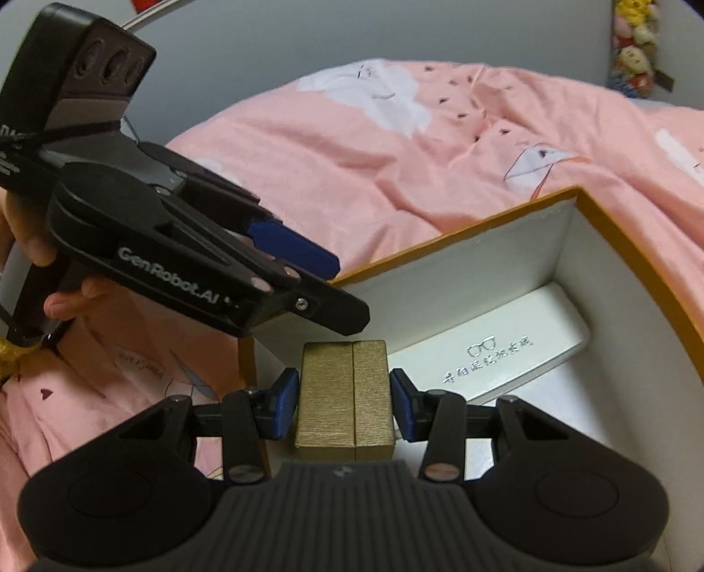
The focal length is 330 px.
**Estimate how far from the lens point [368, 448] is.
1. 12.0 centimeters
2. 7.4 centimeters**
1

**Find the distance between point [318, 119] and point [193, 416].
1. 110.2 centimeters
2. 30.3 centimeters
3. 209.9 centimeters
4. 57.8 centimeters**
2

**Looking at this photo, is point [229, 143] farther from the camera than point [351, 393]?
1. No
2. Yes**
2

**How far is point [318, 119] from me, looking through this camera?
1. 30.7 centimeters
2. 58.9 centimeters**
1

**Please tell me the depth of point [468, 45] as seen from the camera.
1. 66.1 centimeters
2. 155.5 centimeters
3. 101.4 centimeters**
3

